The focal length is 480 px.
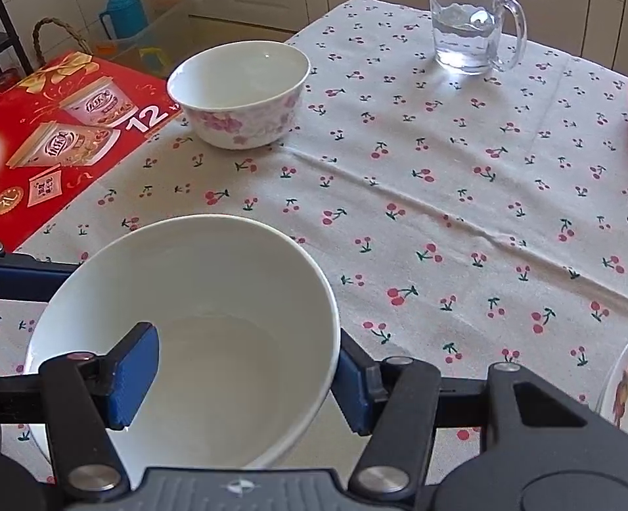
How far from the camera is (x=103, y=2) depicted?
5.121ft

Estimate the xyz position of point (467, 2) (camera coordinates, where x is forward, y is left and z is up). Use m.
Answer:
(0.370, -0.141, 0.214)

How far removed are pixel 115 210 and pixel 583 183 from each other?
360 mm

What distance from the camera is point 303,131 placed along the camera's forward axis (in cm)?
38.9

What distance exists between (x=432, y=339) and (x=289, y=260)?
0.140 m

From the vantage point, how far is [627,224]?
302 mm

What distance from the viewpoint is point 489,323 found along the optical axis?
0.877 ft

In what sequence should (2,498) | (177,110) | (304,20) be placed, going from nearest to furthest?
(2,498)
(177,110)
(304,20)

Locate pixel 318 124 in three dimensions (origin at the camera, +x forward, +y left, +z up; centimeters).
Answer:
(39.4, -0.5, 10.7)

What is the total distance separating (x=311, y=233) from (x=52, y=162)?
0.306m

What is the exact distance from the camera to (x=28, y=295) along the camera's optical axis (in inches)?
6.38

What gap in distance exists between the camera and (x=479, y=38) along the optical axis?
39.7 cm

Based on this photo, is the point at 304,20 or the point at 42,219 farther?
the point at 304,20

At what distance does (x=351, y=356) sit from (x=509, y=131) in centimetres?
31.5

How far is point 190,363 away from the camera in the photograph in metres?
0.166

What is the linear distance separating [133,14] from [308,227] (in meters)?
1.514

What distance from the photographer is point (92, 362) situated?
10.1cm

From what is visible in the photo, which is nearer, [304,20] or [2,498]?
[2,498]

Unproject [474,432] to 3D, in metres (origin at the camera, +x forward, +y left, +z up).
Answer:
(0.228, -0.083, -0.089)

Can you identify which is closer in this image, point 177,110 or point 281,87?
point 281,87

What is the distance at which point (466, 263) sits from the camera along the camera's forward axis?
29.5 cm

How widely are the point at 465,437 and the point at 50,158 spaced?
457mm

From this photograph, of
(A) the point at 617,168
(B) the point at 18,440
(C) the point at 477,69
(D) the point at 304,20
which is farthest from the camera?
(D) the point at 304,20
